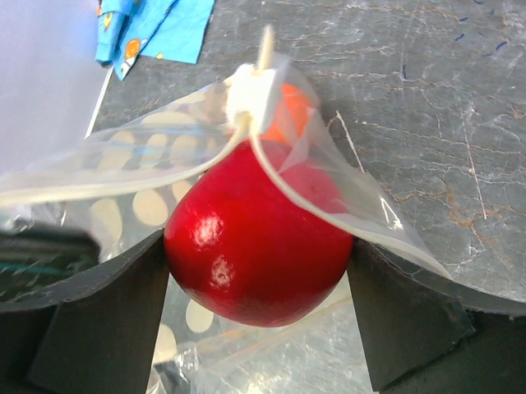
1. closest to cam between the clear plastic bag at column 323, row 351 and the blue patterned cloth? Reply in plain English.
Comparing how far the clear plastic bag at column 323, row 351 and the blue patterned cloth are from the camera, the nearer is the clear plastic bag.
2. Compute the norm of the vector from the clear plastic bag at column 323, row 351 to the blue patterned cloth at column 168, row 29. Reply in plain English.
In the real scene, the clear plastic bag at column 323, row 351 and the blue patterned cloth at column 168, row 29 are separated by 40.7 cm, point to point.
